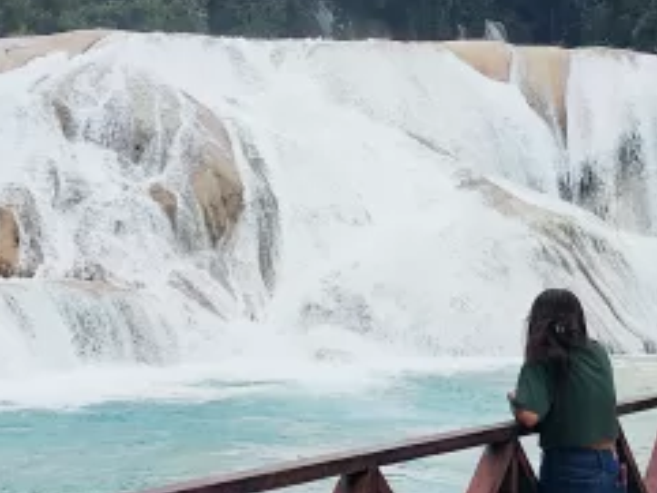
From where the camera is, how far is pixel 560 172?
29.1m

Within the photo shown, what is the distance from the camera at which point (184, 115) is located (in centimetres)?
2426

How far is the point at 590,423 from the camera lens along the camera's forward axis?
15.9ft

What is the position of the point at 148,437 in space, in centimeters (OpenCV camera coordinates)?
(-138, 146, 1353)

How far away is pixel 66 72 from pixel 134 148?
2.32 meters

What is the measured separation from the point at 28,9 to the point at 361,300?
88.9ft

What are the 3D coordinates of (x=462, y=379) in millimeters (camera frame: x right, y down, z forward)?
(1415, 1411, 18504)

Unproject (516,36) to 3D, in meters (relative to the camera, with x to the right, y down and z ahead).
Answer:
(5.87, -6.55, 54.23)

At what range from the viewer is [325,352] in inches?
824

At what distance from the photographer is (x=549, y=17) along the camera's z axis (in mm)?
54430

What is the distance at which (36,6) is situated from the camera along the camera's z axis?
47.6 meters

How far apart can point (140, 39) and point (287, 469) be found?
2566cm

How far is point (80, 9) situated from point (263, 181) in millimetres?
25829

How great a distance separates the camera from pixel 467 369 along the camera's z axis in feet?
65.4

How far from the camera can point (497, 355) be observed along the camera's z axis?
21.6 meters

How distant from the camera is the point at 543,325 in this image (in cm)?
484

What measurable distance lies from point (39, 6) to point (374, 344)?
2865 cm
